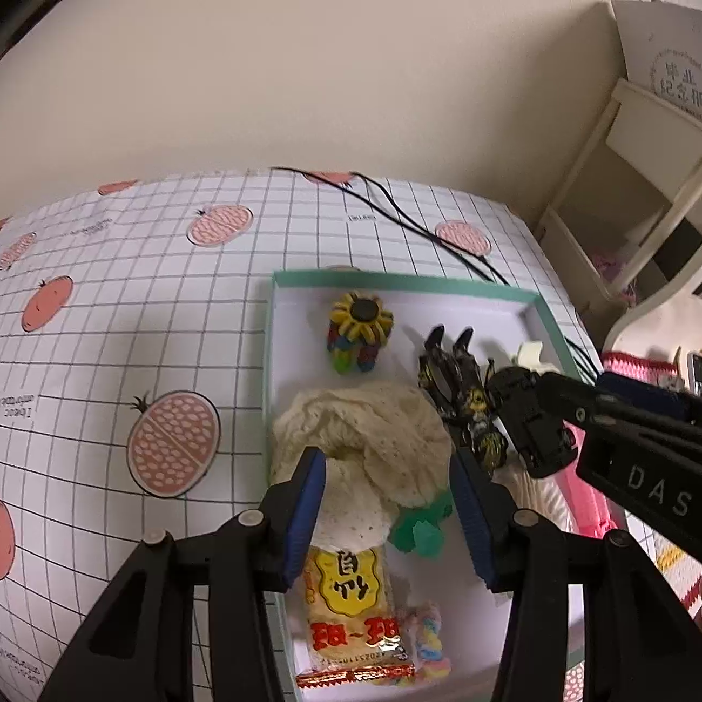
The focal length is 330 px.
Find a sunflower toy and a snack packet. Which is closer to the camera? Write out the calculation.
Sunflower toy: at (360, 325), depth ≈ 19.1 cm
Snack packet: at (355, 637), depth ≈ 11.1 cm
Compare the depths: 11.1 < 19.1
Closer to the camera: snack packet
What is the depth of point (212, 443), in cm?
17.7
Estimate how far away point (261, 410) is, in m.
0.195
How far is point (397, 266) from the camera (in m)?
0.292
